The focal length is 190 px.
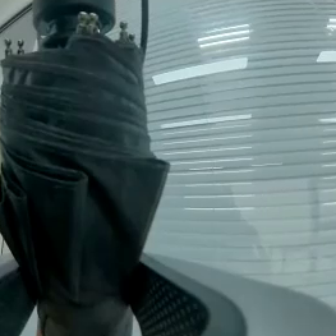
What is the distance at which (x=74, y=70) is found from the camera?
59 mm

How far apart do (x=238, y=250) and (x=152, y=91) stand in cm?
34.9

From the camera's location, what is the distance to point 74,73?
0.059m

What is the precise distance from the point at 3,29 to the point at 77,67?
1.605 m

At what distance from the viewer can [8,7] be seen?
33.32 inches

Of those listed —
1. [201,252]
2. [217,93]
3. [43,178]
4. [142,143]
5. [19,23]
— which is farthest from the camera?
[19,23]

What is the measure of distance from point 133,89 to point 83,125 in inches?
1.05

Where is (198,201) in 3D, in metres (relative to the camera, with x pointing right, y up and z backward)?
(0.054, -0.056, -0.353)

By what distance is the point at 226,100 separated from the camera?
1.276 feet

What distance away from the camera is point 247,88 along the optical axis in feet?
1.268

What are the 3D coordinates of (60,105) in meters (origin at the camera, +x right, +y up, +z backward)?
(-0.036, 0.023, -0.058)

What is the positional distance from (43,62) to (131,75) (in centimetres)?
3.5

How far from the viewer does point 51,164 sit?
5.7 centimetres

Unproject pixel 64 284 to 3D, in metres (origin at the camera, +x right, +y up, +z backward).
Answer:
(-0.040, -0.052, -0.069)

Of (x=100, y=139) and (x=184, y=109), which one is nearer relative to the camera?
(x=100, y=139)

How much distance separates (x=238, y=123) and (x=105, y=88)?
34.8 centimetres

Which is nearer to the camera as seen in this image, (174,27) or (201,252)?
(201,252)

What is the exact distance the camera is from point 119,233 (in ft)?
0.255

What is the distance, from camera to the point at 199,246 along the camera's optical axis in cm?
33.4

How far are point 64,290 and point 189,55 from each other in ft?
1.594

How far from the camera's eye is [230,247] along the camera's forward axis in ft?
1.071

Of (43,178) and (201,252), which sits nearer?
(43,178)

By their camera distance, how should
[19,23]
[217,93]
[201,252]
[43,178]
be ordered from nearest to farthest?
[43,178] → [201,252] → [217,93] → [19,23]
